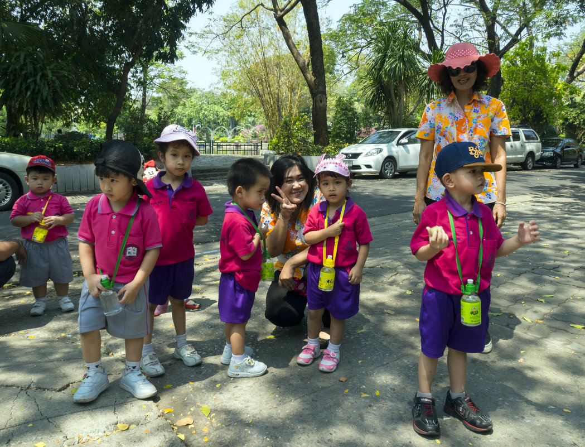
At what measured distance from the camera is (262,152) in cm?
2647

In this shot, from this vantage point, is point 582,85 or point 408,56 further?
point 582,85

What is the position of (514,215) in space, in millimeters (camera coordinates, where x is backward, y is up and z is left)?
(-9109, 161, -4279)

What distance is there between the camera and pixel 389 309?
14.4 feet

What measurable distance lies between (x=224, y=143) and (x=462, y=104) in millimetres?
34086

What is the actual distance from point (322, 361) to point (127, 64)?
1485 cm

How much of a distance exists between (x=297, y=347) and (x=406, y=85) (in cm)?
2383

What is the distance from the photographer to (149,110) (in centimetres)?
7638

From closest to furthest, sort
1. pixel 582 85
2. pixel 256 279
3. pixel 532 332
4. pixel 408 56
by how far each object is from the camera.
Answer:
1. pixel 256 279
2. pixel 532 332
3. pixel 408 56
4. pixel 582 85

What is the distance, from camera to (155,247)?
287 centimetres

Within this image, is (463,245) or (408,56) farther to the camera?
(408,56)

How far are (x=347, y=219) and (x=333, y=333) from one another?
2.65ft

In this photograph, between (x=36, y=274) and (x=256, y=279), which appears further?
(x=36, y=274)

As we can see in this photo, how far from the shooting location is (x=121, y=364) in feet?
10.6

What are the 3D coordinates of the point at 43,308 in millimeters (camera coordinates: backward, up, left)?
(-4242, -766, 2238)

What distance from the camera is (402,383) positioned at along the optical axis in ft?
10.1

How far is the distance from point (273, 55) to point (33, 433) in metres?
28.7

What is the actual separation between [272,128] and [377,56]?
9227 mm

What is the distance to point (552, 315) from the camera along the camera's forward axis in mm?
4238

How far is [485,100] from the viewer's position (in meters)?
3.49

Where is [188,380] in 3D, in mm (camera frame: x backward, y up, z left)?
(-3082, -1022, 680)

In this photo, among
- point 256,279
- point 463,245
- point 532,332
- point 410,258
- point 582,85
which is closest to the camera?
point 463,245

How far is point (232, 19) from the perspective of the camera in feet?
89.8
